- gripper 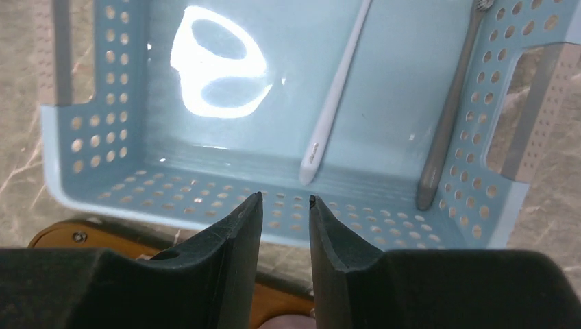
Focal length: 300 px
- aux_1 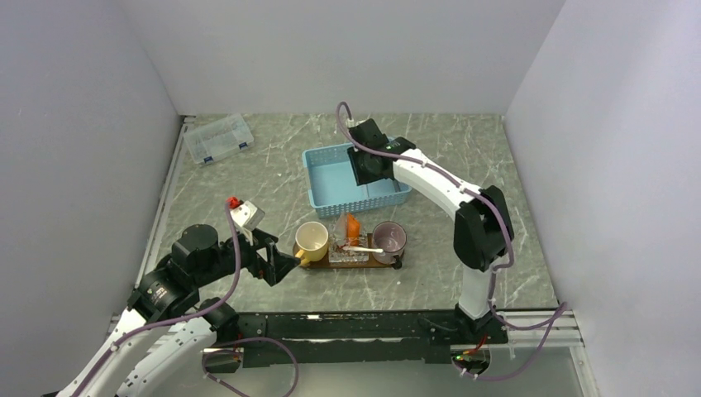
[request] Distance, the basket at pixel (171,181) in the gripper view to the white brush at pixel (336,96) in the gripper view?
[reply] 6.0 inches
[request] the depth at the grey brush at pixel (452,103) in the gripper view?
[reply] 9.5 inches
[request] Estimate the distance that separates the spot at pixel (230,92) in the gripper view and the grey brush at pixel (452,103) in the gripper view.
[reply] 7.2 inches
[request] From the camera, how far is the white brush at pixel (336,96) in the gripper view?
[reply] 9.7 inches
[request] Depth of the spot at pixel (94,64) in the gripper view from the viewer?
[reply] 7.9 inches
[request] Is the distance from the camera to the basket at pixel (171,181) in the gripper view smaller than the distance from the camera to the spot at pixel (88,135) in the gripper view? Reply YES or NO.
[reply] NO
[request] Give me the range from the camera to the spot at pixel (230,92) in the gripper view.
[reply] 9.8 inches
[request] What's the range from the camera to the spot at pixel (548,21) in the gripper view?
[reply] 6.7 inches
